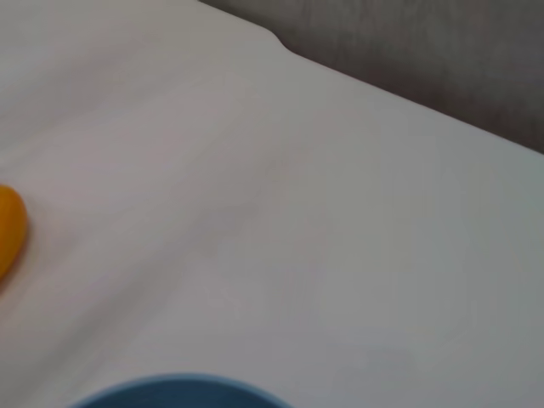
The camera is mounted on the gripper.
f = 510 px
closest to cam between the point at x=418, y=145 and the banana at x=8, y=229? The banana at x=8, y=229 is nearer the lens.
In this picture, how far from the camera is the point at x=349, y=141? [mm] Approximately 464 mm.
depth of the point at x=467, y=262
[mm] It's about 368 mm away.
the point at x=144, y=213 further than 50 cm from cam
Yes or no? No
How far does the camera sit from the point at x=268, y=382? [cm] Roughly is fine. Maybe 29 cm.
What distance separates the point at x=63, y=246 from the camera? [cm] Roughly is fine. The camera is 35 cm from the point at x=63, y=246.
